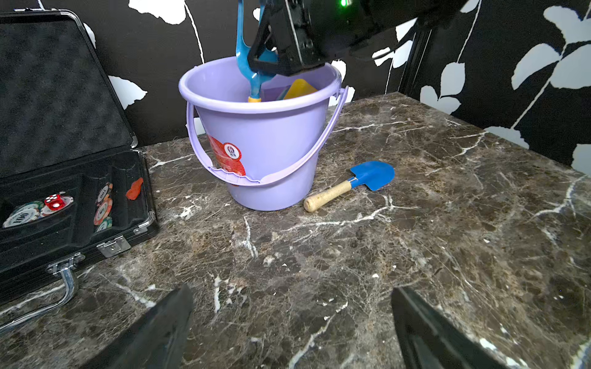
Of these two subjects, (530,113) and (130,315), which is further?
(530,113)

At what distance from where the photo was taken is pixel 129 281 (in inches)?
10.10

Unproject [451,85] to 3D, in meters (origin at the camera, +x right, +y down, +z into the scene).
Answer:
(0.502, -0.273, 0.645)

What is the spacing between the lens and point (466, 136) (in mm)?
505

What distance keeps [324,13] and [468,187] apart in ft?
1.253

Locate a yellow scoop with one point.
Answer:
[299,87]

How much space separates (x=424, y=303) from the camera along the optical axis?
0.256ft

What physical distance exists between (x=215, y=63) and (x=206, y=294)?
305mm

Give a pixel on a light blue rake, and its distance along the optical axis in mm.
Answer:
(242, 48), 245 mm

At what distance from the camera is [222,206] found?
1.138 ft

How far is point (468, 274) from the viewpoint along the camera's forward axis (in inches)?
10.24

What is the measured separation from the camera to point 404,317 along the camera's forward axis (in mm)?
85

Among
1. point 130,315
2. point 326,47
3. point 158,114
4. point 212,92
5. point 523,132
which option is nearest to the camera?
point 326,47

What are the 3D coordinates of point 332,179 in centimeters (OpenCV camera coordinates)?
(7.9, 0.1, 39.2)

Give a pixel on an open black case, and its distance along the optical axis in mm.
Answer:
[63,160], 366 mm

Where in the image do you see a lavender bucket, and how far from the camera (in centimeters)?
(265, 152), 24.7 centimeters

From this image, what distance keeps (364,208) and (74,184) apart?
497 millimetres

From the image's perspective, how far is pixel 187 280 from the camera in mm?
258

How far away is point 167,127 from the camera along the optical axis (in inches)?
20.12

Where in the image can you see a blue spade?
(371,175)

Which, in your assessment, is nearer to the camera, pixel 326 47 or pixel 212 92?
pixel 326 47

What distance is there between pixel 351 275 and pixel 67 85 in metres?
0.519
